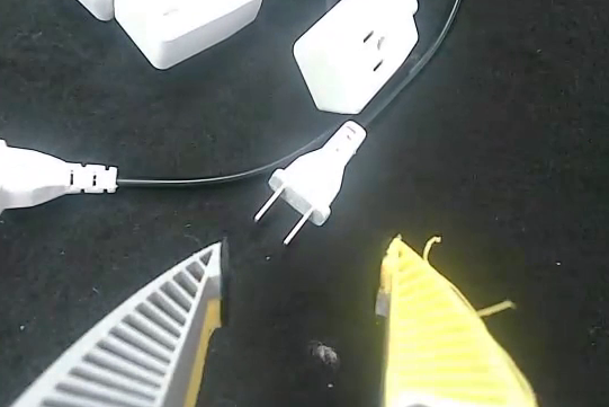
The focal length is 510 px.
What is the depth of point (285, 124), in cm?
19.3
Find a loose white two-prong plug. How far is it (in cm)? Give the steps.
Position in the image: (313, 185)
Edge pixels: (286, 167), (338, 191)
Span in the image = √((338 - 286)² + (191 - 167)²) = 57 px
True span ≈ 2.0 cm
Depth = focal length · true span / span in the image = 510 · 2.0 / 57 = 17.9 cm
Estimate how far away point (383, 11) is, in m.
0.185
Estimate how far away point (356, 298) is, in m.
0.178
